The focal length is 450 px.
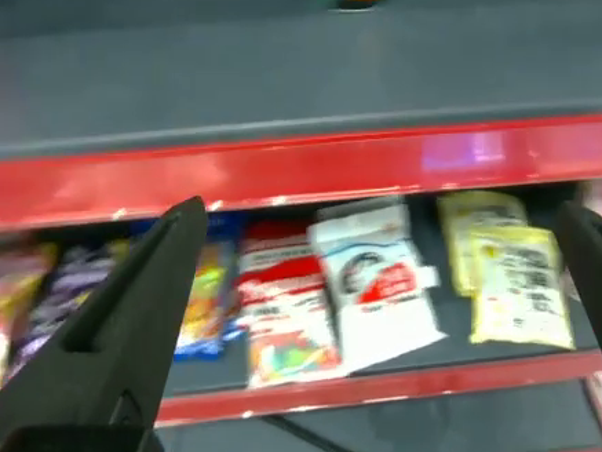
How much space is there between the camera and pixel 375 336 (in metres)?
0.595

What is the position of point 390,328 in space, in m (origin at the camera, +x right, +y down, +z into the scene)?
(0.121, 0.139, 0.596)

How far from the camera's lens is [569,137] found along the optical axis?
0.844ft

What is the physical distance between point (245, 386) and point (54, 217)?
382mm

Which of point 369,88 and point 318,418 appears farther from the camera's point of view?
point 318,418

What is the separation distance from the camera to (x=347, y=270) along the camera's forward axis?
0.629m

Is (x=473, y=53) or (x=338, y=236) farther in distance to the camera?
(x=338, y=236)

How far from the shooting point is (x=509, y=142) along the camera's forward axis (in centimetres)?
26.0

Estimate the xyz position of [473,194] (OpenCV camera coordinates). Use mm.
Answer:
(287, -51, 728)

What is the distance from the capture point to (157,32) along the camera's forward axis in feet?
1.209

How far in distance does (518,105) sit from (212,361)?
502mm

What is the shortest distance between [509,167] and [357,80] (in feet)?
0.366

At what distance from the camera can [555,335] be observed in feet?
1.873

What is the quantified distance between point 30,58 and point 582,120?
0.387 meters

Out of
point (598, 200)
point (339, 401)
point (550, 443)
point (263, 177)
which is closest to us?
point (263, 177)

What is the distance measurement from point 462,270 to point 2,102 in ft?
1.854

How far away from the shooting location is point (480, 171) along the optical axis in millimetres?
268

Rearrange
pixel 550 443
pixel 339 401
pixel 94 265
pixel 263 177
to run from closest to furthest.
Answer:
1. pixel 263 177
2. pixel 339 401
3. pixel 94 265
4. pixel 550 443

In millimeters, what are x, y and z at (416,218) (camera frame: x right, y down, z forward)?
(192, -12, 732)

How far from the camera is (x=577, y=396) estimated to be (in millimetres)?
885

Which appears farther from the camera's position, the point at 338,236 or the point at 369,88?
the point at 338,236

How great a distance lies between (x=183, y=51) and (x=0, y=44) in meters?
0.152

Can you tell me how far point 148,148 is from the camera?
279 millimetres
